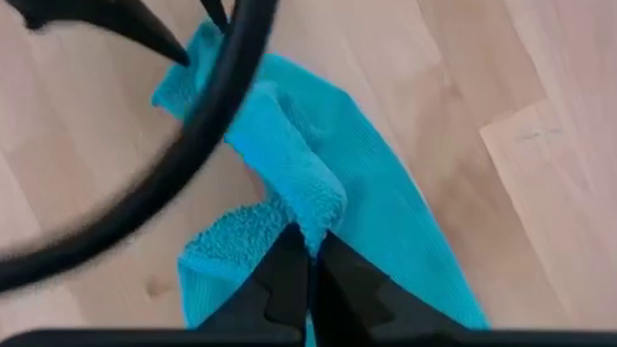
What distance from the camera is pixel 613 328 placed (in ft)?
0.855

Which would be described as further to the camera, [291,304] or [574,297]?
[574,297]

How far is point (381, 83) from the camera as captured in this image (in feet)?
0.825

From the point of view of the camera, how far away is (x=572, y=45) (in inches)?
10.02

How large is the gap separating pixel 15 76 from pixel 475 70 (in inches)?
11.37

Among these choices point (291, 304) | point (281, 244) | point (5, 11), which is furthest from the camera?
point (5, 11)

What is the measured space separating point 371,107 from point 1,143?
0.238 meters

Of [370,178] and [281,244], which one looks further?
[370,178]

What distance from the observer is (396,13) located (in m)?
0.251

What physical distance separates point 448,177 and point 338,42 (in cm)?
10.6

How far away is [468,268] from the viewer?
256 millimetres

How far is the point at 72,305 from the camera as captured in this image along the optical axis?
248 mm

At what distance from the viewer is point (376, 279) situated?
0.075m

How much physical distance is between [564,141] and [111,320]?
30.5cm

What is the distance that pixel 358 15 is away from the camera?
0.820 ft

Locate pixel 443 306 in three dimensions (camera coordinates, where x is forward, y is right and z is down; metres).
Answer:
(0.249, 0.081, 0.080)

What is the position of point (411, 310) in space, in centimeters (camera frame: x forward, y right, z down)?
(6.4, 1.6, 2.1)
